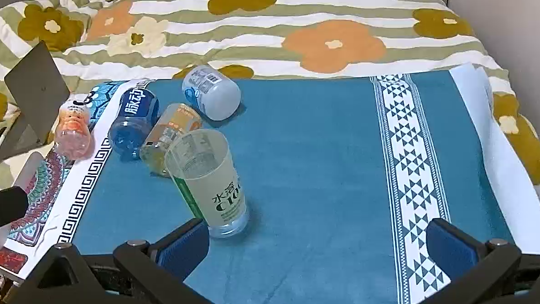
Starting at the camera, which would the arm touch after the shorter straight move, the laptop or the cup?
the cup
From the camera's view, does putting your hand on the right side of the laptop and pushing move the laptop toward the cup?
no
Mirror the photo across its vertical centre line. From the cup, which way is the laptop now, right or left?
right
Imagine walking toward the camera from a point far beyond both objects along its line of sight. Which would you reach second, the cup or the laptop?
the cup
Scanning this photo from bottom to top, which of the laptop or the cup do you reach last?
the laptop
